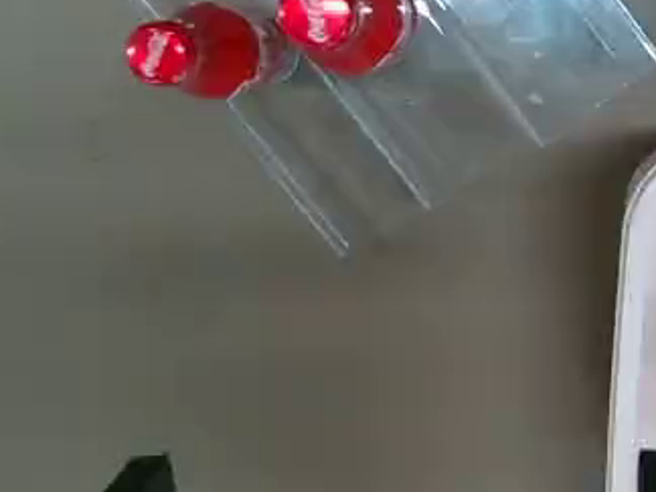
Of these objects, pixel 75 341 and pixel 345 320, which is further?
pixel 75 341

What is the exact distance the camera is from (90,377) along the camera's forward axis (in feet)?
2.145

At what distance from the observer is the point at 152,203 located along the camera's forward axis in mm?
603

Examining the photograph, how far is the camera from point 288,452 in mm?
639

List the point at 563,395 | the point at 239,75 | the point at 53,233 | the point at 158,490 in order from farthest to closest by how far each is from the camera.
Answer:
the point at 53,233 → the point at 563,395 → the point at 239,75 → the point at 158,490

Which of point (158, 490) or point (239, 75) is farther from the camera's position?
point (239, 75)

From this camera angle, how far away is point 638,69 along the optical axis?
38.5cm

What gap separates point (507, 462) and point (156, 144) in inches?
14.01

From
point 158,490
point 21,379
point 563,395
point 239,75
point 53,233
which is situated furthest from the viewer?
point 21,379

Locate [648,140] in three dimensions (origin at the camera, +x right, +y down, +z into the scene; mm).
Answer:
(223, -73, 517)

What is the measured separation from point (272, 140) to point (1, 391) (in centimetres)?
30.2

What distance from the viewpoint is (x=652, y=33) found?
1.628 feet

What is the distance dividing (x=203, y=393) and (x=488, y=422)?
0.221m

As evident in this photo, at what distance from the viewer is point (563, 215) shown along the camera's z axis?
54.4cm

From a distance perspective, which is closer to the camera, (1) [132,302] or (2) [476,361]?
(2) [476,361]

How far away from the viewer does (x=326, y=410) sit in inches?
24.52

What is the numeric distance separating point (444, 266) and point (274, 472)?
0.717 ft

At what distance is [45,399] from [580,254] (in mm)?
431

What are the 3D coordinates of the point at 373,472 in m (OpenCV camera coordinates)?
(0.038, 0.177, 0.630)

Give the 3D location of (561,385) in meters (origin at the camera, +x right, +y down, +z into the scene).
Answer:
(0.176, 0.106, 0.580)

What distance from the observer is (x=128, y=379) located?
2.127ft

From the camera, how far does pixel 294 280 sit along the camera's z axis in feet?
1.963

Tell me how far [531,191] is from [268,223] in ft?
0.634
